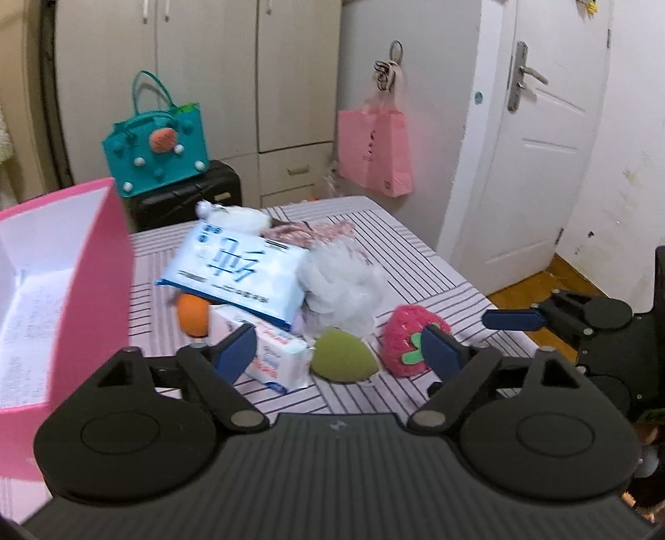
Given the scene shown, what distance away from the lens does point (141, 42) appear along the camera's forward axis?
0.647m

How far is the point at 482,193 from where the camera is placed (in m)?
0.876

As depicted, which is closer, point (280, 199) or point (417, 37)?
point (417, 37)

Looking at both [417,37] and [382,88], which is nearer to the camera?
[417,37]

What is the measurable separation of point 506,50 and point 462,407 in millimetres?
908

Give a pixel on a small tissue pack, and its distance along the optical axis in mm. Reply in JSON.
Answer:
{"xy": [269, 353], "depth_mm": 213}

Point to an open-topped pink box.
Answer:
(62, 290)

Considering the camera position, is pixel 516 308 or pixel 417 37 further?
pixel 516 308

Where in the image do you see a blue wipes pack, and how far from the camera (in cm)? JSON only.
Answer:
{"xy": [237, 274], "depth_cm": 25.7}

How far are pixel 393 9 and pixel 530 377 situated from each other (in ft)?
3.646

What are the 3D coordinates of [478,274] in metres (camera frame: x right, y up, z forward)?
(0.569, -0.070, 1.138)

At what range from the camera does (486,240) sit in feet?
3.368

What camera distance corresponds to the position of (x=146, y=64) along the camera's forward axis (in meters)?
0.701

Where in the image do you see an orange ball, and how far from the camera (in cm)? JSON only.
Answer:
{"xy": [190, 313], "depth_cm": 24.1}

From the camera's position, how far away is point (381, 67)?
84.5 centimetres

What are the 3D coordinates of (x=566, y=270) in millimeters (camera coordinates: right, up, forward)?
(1276, -75, 1365)

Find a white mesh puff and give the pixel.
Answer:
[341,286]

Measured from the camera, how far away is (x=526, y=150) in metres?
0.848

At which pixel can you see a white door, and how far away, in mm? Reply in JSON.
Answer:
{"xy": [531, 145], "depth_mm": 845}

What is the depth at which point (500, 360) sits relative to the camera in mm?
84

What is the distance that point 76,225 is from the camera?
27.9 cm

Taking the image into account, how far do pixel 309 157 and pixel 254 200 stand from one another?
0.292m

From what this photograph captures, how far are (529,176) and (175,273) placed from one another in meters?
1.120
